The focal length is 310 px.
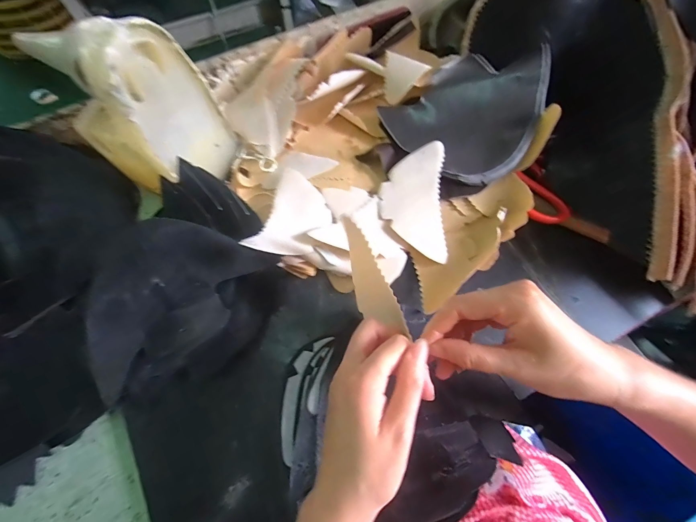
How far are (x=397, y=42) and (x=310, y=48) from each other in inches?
4.73

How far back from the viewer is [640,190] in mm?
317

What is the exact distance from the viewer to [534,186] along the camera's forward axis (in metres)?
0.38

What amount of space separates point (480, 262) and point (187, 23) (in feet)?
5.33

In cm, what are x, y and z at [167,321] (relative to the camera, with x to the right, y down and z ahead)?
(-18.4, 6.1, 31.5)

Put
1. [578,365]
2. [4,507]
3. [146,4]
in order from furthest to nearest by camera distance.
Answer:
[146,4], [4,507], [578,365]

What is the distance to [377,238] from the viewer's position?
1.171 feet

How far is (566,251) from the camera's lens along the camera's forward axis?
0.38 meters

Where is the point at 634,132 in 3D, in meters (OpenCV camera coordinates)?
(0.305, -0.137, 0.330)

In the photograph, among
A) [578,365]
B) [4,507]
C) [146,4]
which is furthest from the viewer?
[146,4]

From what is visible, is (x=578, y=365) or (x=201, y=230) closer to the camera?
(x=578, y=365)

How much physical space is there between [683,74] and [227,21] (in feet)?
5.26

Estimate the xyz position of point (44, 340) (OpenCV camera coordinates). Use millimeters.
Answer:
(-323, 85, 330)

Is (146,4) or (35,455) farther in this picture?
(146,4)

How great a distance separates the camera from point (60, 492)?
0.31 metres

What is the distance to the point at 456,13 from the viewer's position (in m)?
0.48

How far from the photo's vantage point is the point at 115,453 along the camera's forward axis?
321 millimetres

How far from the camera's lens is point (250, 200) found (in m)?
0.39

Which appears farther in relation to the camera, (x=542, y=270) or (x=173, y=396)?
(x=542, y=270)

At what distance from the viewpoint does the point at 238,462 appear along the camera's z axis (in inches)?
11.86

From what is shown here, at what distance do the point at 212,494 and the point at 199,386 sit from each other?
98 millimetres

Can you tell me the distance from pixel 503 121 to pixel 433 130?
8.1cm
